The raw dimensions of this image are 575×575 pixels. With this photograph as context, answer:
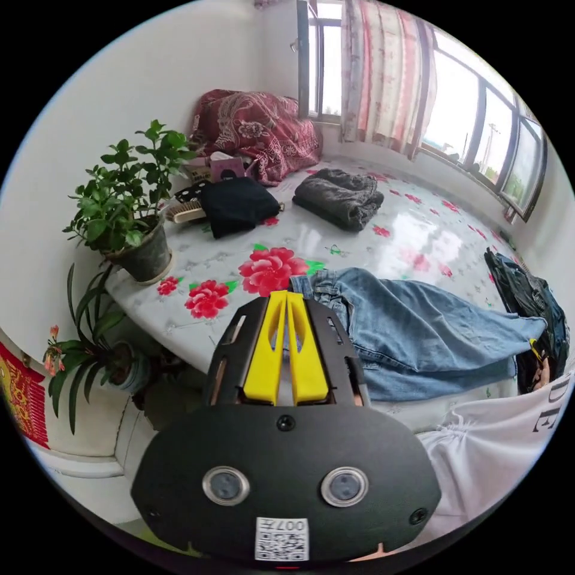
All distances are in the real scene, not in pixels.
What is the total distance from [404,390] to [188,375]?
127.1cm

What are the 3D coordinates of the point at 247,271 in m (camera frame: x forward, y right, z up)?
(0.507, -0.134, 0.064)

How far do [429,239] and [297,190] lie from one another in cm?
71.9

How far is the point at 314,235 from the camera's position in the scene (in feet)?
2.019

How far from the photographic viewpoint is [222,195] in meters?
0.618

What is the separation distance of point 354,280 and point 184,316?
1.578ft

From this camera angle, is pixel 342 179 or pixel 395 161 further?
pixel 395 161

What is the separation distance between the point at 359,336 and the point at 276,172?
1019mm

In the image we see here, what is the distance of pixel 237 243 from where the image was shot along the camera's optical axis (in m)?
0.584

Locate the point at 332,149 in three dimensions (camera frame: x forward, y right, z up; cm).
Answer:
(136.2, 44.4, 150.0)

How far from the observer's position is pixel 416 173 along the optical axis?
1.203m

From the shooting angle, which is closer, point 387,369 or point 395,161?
point 387,369

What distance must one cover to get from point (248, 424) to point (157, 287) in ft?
2.000

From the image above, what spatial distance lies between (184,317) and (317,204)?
26.11 inches

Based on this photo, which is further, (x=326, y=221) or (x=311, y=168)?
(x=311, y=168)

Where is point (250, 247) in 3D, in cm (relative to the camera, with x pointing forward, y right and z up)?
(56.9, -14.0, 15.7)

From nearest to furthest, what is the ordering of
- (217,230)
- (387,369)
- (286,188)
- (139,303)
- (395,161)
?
(387,369) < (139,303) < (217,230) < (286,188) < (395,161)

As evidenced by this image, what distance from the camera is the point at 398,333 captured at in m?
0.350

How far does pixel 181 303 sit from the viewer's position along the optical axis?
435mm

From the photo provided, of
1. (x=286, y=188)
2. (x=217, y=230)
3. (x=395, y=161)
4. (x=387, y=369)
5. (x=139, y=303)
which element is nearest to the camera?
(x=387, y=369)

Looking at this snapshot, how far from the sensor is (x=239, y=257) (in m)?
0.543

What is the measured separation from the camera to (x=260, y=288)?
0.470 meters

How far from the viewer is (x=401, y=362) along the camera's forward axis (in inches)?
12.27
